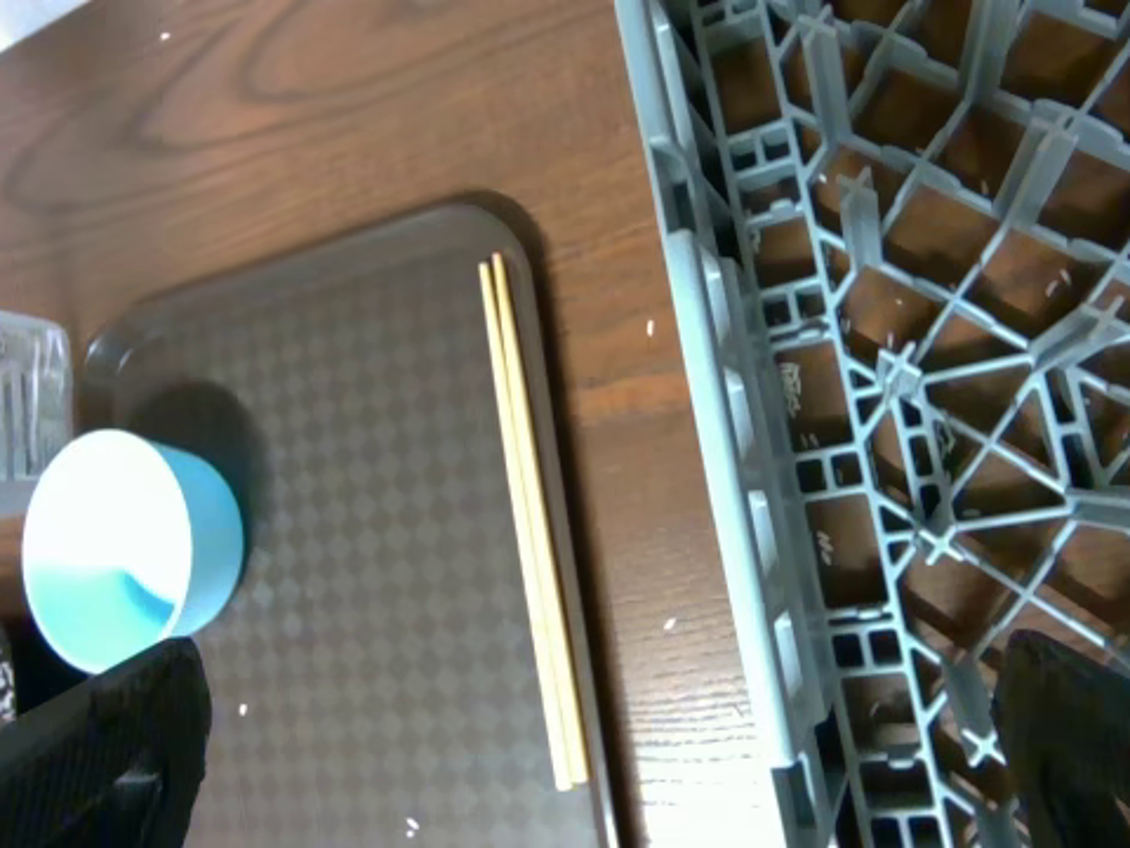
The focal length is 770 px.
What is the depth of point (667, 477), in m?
0.332
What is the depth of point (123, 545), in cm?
42.5
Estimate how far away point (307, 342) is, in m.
0.403
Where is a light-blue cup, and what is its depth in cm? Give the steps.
Pixel: (135, 521)
Opposite edges: (24, 582), (232, 494)
Span in the image = sqrt((232 - 24)**2 + (582 - 494)**2) = 226 px
Physical span ~ 11.8 cm
Distance = focal length * physical span / span in the image = 770 * 11.8 / 226 = 40.2 cm
